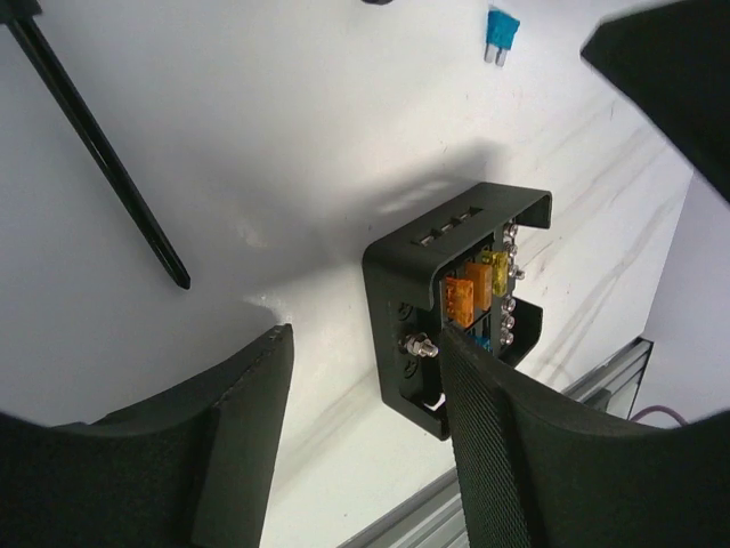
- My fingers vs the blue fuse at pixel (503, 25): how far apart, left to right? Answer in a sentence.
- My estimate is 6.4 cm to the right.
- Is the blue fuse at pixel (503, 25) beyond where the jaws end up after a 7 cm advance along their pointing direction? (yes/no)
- yes
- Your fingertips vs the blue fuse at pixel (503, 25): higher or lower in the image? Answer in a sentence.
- The fingertips are lower in the image.
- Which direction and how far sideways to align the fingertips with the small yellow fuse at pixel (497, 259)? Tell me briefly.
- Best guess: 6.1 cm to the right.
